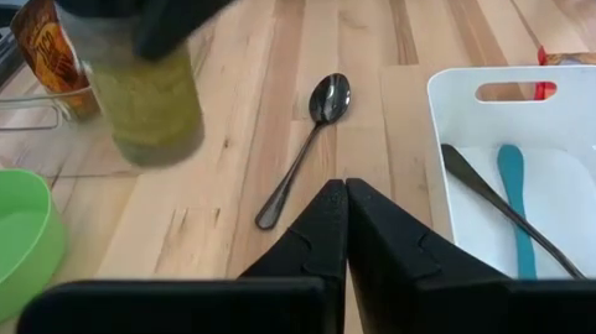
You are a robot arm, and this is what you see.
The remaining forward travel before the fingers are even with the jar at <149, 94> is seven centimetres.
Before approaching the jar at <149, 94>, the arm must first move eight centimetres left and one centimetre up.
